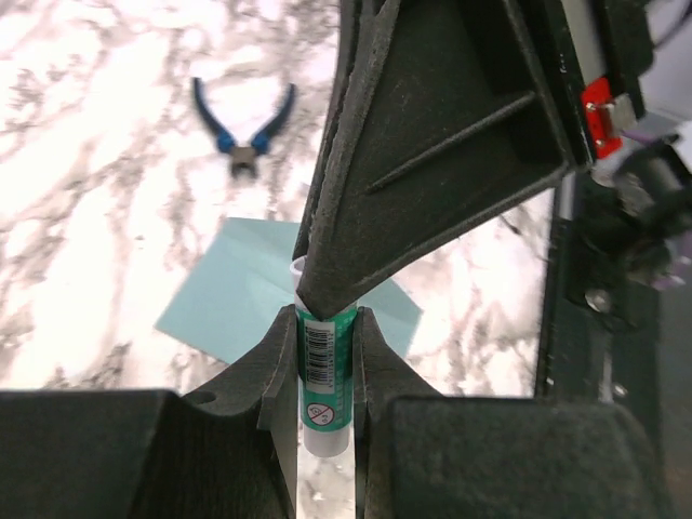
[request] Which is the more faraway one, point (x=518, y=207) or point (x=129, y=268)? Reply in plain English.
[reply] Point (x=518, y=207) is deeper.
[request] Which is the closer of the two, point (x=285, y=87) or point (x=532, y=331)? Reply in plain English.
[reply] Point (x=532, y=331), by the look of it.
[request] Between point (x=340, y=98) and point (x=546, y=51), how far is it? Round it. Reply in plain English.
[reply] 6 centimetres
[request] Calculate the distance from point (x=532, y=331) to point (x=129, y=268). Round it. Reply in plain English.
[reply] About 41 centimetres apart.
